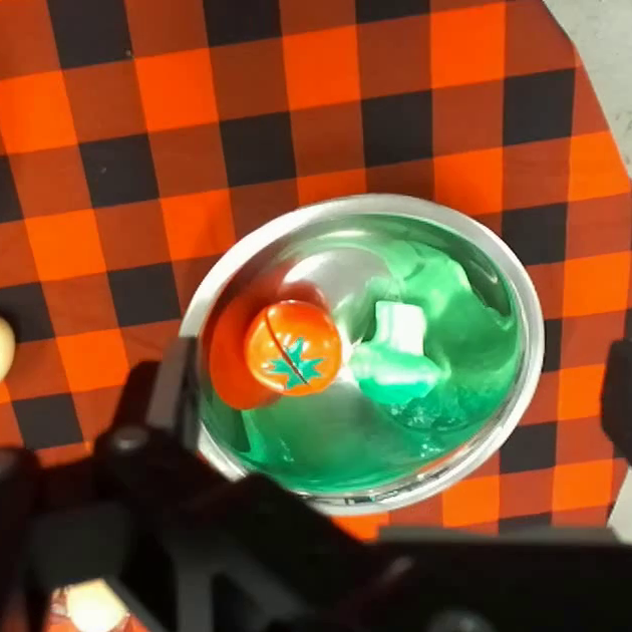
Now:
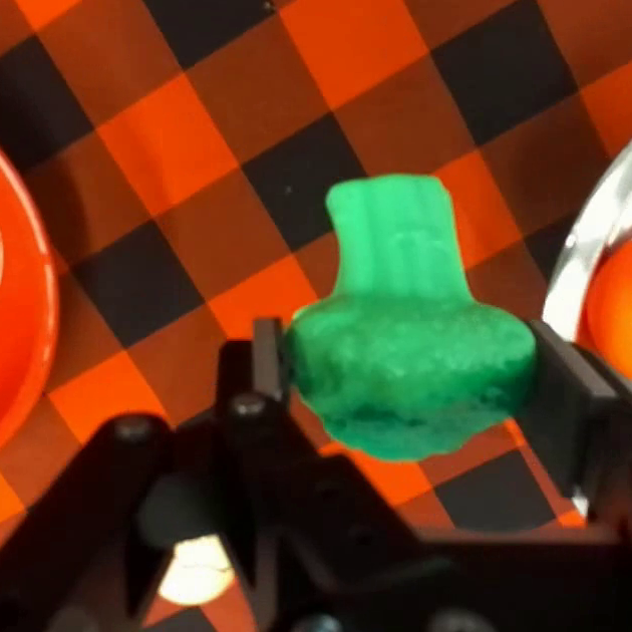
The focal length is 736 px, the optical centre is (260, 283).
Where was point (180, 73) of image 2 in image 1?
[58, 70]
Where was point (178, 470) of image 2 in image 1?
on the gripper
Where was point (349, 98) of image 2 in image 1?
[161, 129]
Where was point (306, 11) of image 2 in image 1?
[152, 66]
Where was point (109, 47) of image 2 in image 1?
[16, 35]
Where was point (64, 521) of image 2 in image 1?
on the gripper
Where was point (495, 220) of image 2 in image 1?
[226, 234]
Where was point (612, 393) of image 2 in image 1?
on the gripper
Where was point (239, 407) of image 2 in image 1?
on the gripper
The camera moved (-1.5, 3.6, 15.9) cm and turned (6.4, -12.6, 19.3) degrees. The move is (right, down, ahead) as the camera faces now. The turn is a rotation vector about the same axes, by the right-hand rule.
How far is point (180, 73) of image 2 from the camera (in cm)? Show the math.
In image 1: (58, 70)
Lens distortion: small
With the camera's turn undone = (58, 70) rotated by (-6.4, 12.6, -19.3) degrees = (183, 210)
Disparity in y = 210 - 73 = 137 px
Pixels from centre = 210 - 283 = -73 px
Depth = (focal length · move down - pixels from centre · move ahead) / disparity = (736 · 3.6 - (-73) · 15.9) / 137 = (2649.6 - (-1160.7)) / 137 = 3810.3 / 137 = 27.8 cm
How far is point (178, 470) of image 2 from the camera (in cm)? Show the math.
In image 1: it moves with the camera, so can't triangulate
Estimated depth ≈ 11.4 cm
